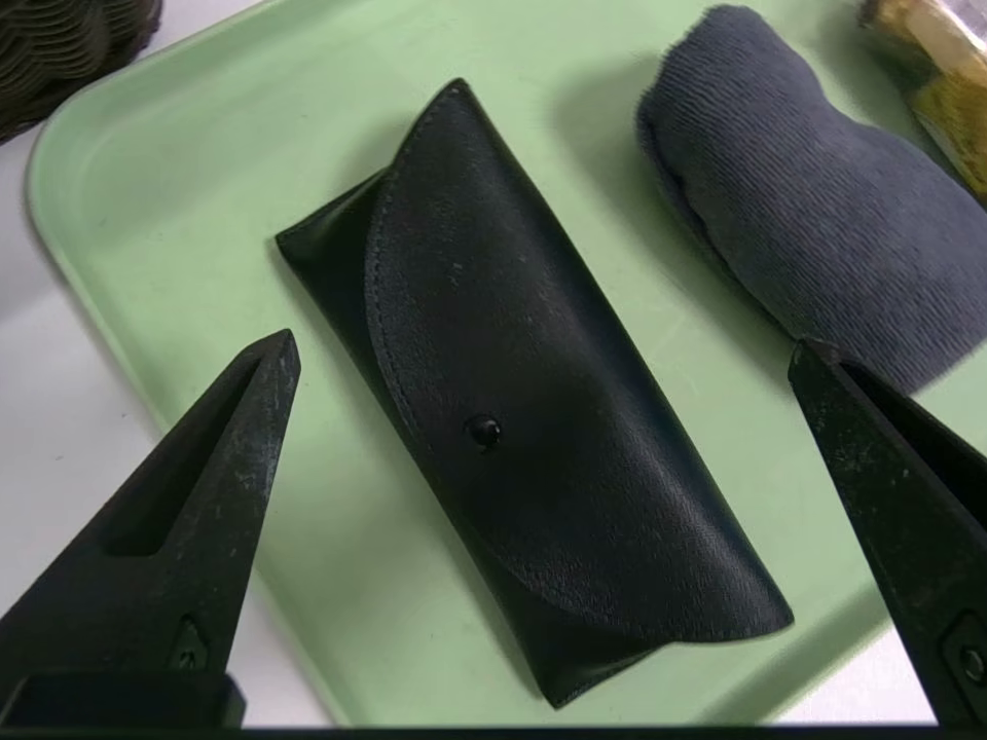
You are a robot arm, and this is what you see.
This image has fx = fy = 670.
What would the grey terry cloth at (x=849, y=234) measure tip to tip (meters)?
0.115 m
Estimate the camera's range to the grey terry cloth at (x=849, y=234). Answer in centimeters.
17.8 cm
